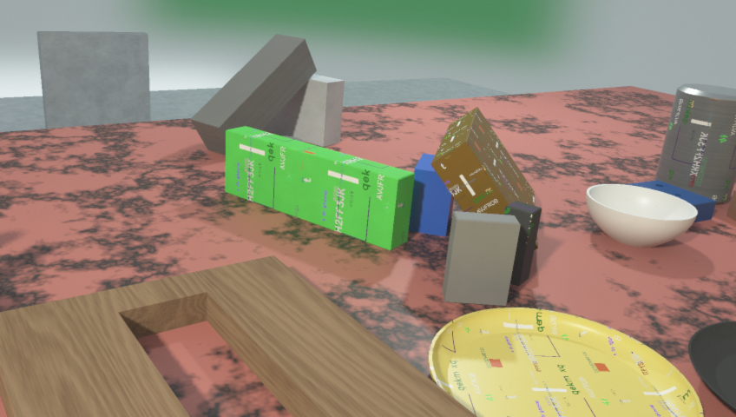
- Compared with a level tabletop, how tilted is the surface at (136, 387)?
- 0 deg
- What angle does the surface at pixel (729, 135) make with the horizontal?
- 90 deg
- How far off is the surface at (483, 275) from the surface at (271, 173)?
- 209 millimetres
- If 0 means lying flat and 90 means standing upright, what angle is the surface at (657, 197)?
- 79 deg
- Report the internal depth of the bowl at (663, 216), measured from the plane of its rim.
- 30 millimetres
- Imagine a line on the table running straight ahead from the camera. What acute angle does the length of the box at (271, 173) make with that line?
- 57 deg
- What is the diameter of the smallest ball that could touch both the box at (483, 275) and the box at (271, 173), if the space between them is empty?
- 67 millimetres
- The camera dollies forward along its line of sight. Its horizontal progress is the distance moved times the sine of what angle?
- 70 deg
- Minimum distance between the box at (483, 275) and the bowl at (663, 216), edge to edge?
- 142 millimetres
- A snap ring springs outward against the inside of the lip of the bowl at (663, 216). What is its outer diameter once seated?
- 83 millimetres
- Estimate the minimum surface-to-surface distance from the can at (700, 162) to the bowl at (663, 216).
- 101 millimetres
